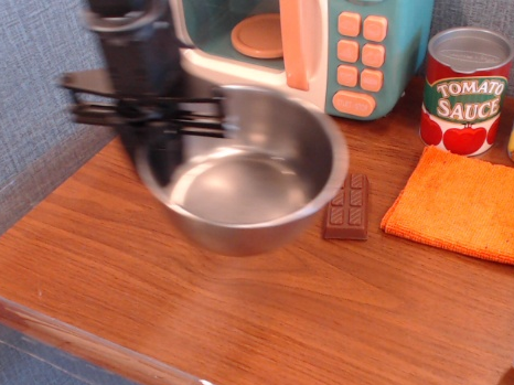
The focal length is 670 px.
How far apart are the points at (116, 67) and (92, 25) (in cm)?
2.7
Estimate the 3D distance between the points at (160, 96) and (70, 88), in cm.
5.9
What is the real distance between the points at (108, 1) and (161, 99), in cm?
5.6
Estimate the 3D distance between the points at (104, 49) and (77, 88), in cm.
4.1
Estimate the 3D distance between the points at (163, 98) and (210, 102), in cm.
2.6
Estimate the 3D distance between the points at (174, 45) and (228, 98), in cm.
4.5
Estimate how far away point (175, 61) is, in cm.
37.4
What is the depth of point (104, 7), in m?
0.331
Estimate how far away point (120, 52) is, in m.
0.349
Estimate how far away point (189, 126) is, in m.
0.382
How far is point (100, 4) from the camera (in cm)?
33.0
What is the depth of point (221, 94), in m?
0.364
